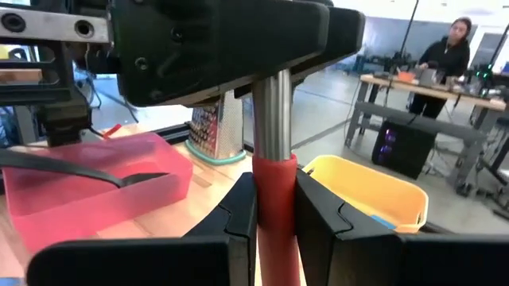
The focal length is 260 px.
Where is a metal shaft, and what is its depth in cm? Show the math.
Location: (271, 88)
Edges: (271, 76), (271, 160)
Size in the image = 160 − 76 = 84 px
True size ≈ 2.8 cm
Depth = focal length × true size ÷ size in the image = 260 × 2.8 ÷ 84 = 8.7 cm
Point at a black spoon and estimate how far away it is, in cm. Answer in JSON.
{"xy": [14, 159], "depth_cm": 39.7}
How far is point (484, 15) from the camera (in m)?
3.50
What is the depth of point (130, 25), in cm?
9.7
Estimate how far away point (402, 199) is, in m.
0.48
